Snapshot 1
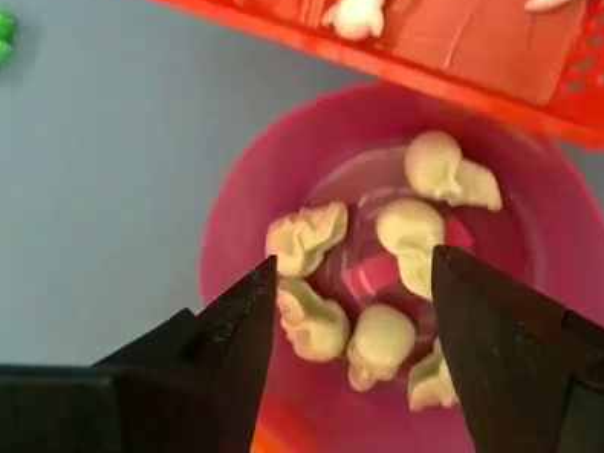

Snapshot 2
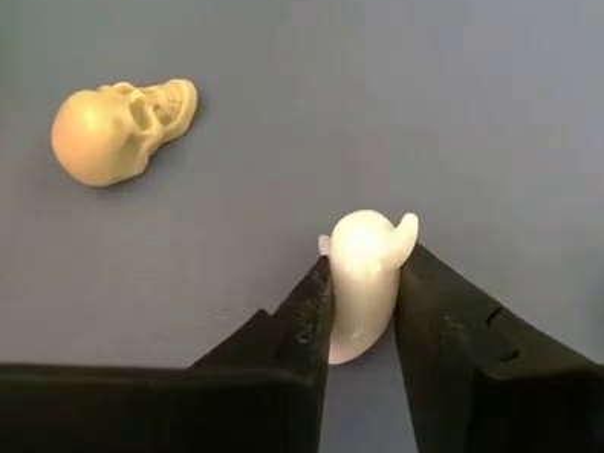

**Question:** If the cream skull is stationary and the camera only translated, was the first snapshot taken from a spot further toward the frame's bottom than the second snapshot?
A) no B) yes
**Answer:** A

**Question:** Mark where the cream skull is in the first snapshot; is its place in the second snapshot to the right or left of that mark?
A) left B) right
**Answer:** A

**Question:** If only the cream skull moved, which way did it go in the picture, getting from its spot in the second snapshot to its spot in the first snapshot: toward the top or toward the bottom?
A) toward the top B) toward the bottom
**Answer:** B

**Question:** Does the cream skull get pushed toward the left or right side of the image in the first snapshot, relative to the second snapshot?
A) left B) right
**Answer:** B

